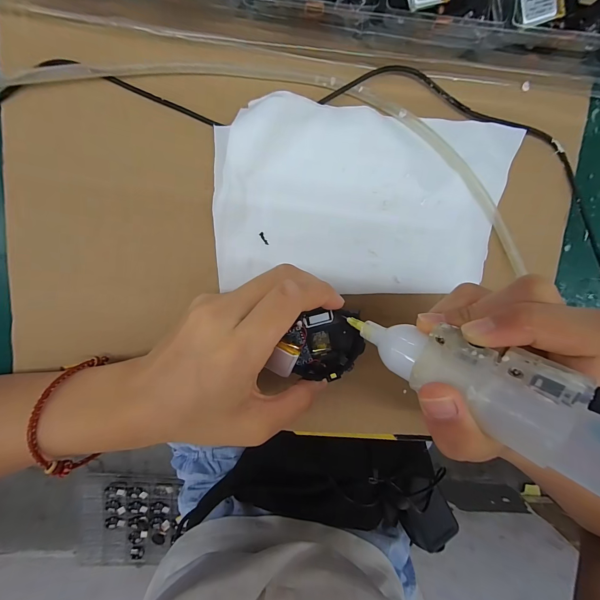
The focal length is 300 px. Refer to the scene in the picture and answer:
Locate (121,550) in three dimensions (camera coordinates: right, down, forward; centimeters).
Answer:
(-57.0, 80.0, 95.9)

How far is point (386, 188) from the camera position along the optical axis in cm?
20.3

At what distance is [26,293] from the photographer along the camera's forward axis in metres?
0.205

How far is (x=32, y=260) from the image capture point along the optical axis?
20.8 centimetres

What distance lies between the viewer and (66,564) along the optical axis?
3.102ft

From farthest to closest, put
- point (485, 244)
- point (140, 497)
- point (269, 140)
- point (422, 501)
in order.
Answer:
point (140, 497), point (422, 501), point (485, 244), point (269, 140)

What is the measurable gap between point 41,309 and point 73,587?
124.1 centimetres

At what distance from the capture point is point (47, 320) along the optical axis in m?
0.221

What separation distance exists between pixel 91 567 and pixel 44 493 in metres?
0.282

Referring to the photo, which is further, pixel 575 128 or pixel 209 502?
pixel 209 502

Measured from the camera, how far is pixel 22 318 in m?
0.204

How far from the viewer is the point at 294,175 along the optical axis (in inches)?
7.66

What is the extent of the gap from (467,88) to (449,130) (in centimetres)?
3.1

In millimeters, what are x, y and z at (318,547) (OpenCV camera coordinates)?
(16, 206, 248)

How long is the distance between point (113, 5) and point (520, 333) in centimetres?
26.3

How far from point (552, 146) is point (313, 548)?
0.354m

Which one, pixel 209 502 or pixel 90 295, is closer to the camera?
pixel 90 295

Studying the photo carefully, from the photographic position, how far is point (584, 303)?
0.232 m

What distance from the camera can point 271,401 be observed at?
163 millimetres

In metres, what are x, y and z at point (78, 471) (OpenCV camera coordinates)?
(-0.686, 0.532, 0.941)

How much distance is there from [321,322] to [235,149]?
115mm

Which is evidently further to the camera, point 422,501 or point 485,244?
point 422,501

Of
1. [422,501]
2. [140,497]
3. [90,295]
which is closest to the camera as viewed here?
[90,295]
